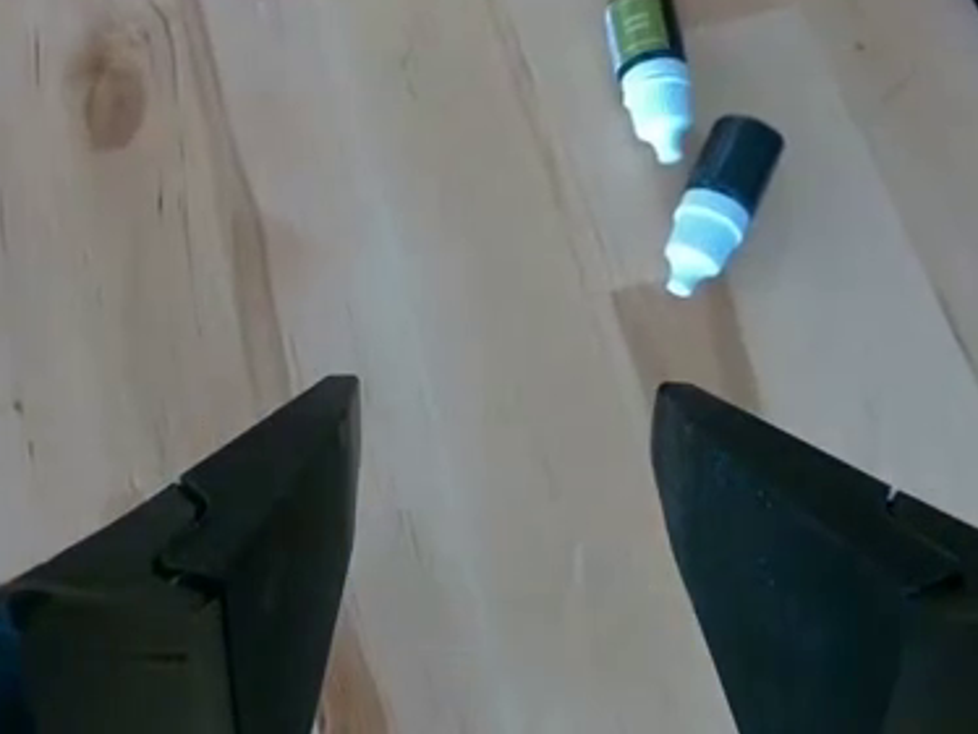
Input: can u tell if the white cap seen at (709,220) is left or right of gripper
Reply in plain English.
Output: Right, judging by the image.
Input: At what distance from the camera does the white cap seen at (709,220) appear? Reply in plain English.
Output: 8.3 inches from the camera.
